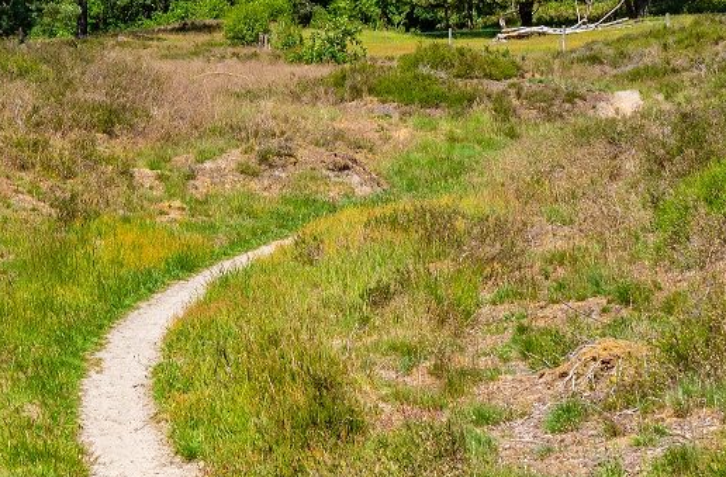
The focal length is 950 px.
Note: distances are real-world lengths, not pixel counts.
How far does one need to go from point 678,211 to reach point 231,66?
26.3 metres

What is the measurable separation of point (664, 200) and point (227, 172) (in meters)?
11.1

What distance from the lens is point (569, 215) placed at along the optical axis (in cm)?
1459

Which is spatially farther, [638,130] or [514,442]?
[638,130]

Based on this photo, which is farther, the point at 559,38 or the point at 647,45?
the point at 559,38

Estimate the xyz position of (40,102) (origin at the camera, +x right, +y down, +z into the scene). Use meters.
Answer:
(-7.98, -3.36, 22.67)

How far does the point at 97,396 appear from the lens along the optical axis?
10.6m

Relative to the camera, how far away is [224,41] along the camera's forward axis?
48836 mm

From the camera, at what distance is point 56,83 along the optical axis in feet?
79.7

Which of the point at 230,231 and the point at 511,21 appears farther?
the point at 511,21

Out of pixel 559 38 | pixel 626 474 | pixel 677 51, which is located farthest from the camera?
pixel 559 38

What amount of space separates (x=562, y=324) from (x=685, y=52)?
101 feet

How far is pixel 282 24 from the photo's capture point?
46.2 meters

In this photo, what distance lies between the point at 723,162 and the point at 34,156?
1367cm

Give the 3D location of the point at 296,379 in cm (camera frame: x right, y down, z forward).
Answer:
(-69, 138, 958)

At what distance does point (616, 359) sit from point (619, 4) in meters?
55.4

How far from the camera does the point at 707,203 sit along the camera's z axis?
41.6ft

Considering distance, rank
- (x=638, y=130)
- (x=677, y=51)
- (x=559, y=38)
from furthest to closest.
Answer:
(x=559, y=38) → (x=677, y=51) → (x=638, y=130)

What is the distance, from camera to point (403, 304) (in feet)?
38.6

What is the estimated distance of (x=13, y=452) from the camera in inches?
351

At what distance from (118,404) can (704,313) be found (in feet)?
19.8

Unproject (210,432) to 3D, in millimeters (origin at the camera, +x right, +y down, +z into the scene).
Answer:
(-1504, 1872, 9342)

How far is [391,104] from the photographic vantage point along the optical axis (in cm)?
3056
